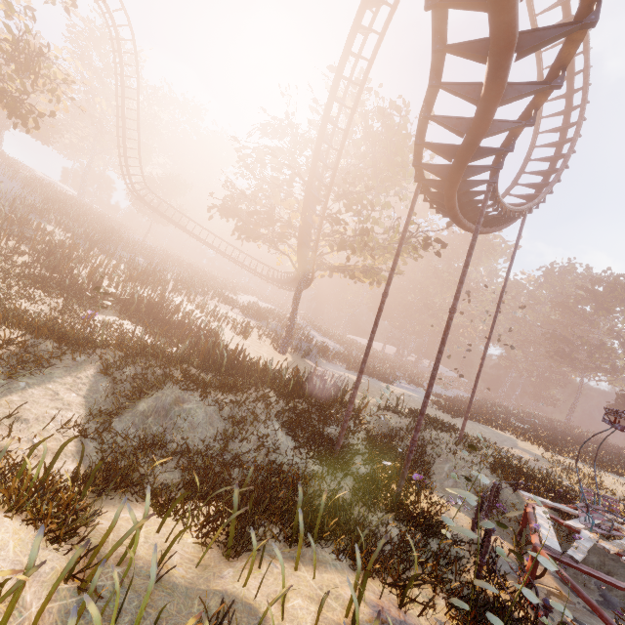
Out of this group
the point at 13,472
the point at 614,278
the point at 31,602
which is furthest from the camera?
the point at 614,278

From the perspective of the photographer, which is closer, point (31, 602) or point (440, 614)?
point (31, 602)

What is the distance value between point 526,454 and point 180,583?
71.7ft

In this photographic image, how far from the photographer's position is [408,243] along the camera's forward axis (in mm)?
23297

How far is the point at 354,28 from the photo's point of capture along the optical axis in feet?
42.8

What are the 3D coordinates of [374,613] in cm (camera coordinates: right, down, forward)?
(95, 461, 478)

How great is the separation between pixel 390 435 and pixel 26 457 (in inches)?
519

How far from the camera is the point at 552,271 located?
66.3 meters

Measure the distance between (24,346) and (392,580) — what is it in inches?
396

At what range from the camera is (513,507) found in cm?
1031

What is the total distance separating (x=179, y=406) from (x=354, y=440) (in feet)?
20.8

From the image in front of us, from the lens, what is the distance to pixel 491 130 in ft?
21.6

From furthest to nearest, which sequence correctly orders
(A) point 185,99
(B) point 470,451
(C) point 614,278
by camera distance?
(A) point 185,99
(C) point 614,278
(B) point 470,451

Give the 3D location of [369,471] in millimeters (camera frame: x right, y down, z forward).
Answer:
(1802, 5007, 9859)

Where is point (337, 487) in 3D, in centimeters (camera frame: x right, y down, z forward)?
(64, 452, 805)

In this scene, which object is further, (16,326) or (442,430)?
(442,430)

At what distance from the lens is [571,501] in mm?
11742

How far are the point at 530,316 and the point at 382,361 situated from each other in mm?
52339

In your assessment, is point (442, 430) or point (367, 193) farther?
point (367, 193)

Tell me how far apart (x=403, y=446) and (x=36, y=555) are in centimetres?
1309

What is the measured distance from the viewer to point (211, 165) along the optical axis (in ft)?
232

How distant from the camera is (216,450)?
26.5 ft

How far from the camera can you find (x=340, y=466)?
970 centimetres
